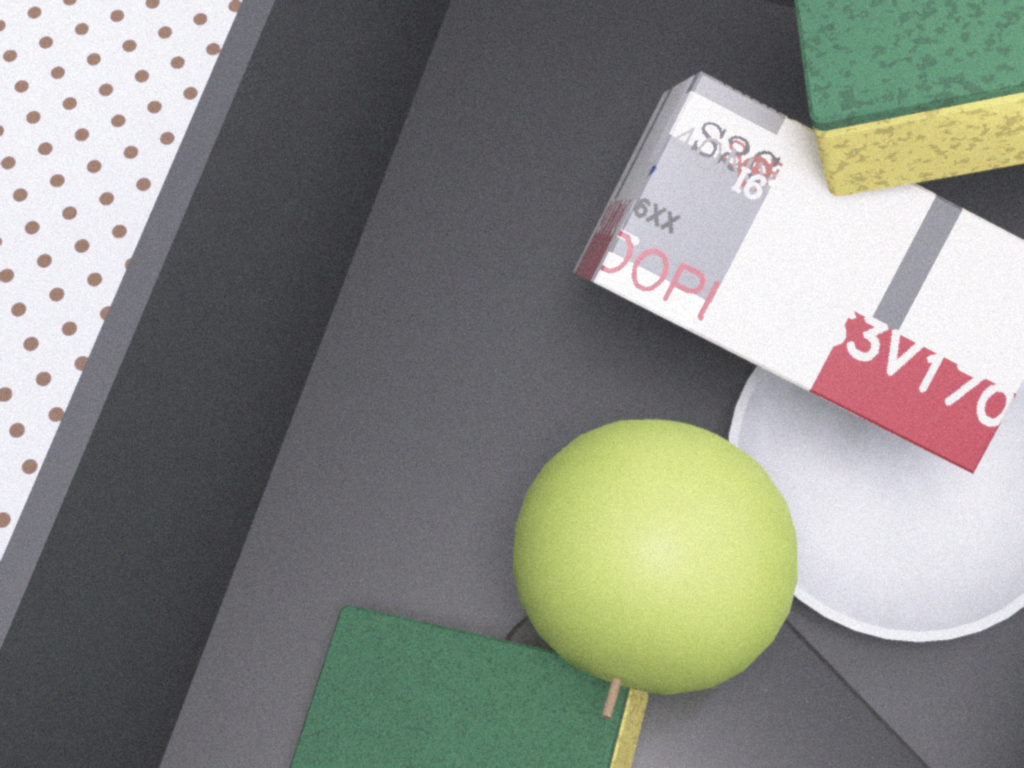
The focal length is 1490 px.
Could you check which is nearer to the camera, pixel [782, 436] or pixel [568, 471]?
pixel [568, 471]
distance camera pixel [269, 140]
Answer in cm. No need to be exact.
about 39 cm
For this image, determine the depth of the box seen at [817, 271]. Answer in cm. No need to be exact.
about 41 cm
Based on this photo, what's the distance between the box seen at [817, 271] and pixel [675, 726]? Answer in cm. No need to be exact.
about 15 cm
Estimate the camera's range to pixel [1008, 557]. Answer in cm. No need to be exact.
about 48 cm
